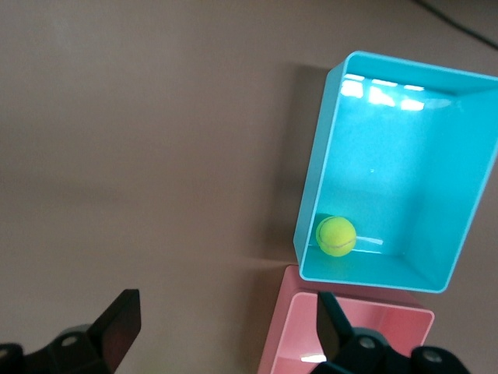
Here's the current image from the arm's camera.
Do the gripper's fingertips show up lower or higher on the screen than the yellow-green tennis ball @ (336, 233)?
lower

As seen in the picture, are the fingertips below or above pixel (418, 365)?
above

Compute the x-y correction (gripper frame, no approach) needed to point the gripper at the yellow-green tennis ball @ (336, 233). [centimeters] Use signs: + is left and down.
-15.5, 5.3

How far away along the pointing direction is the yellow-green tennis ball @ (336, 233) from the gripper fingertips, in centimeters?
32.6

